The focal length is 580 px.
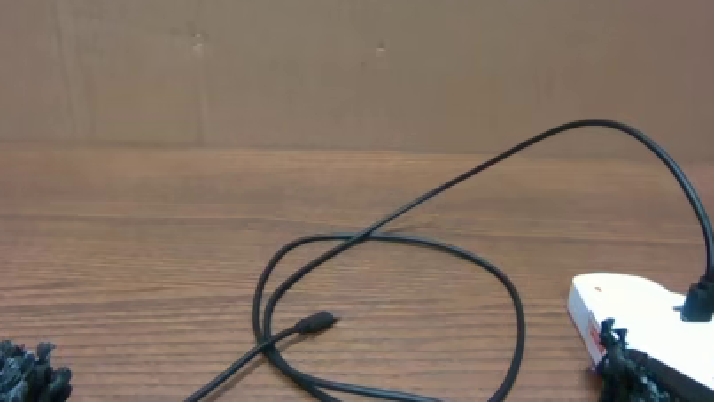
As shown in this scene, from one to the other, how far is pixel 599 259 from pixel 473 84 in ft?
0.752

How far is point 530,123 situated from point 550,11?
4.62 inches

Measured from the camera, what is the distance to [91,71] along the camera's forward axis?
606 millimetres

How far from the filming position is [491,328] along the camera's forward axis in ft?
1.272

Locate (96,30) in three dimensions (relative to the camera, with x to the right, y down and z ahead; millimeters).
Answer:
(-277, -180, 586)

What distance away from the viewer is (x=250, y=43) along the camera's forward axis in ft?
1.933

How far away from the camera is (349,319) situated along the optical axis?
392mm

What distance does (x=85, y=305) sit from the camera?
1.291 ft

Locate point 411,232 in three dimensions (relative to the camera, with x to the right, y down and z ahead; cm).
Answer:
(4.5, 2.6, 49.0)

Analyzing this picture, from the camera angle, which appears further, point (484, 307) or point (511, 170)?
point (511, 170)

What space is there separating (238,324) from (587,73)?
43.7 centimetres

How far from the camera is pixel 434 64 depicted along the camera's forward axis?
0.595 metres

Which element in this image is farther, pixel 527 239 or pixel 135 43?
pixel 135 43

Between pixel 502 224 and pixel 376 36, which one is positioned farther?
pixel 376 36

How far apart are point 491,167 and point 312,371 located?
1.103 feet

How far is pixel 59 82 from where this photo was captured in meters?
0.612

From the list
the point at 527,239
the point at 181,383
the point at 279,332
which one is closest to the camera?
the point at 181,383

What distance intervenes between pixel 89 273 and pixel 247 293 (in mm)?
124

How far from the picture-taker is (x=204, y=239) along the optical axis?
47.0 centimetres

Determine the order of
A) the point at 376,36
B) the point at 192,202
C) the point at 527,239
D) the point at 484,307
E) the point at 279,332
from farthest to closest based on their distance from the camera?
the point at 376,36, the point at 192,202, the point at 527,239, the point at 484,307, the point at 279,332

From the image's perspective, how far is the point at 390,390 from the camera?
1.111 ft

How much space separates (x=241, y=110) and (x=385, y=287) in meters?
0.297

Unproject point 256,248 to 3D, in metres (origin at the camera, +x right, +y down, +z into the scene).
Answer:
(-0.081, 0.038, 0.461)
